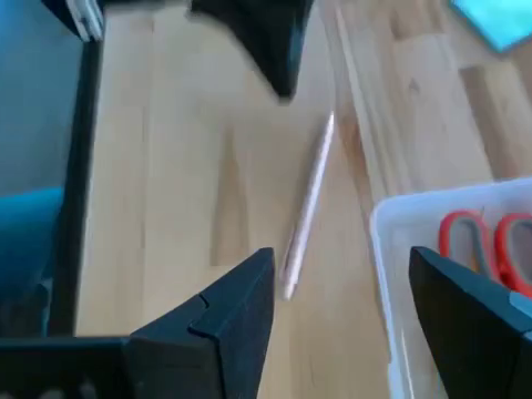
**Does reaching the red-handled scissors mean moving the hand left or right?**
Right

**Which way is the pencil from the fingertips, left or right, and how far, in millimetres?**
Left: 15 mm

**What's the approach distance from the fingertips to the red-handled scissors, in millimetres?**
106 mm

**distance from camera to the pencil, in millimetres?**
273 mm

